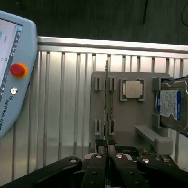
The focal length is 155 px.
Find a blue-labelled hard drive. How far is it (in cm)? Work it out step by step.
Pixel: (174, 105)
Edges: (177, 131), (183, 77)
Size in pixels = √((183 - 177)² + (131 - 77)²) = 54 px
Physical size ≈ 10.5 cm
Depth = focal length · physical size / size in pixels = 155 · 10.5 / 54 = 30.1 cm
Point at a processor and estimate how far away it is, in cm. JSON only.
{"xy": [133, 89], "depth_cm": 39.2}
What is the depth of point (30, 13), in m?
1.225
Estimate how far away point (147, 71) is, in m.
0.414
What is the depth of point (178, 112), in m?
0.299
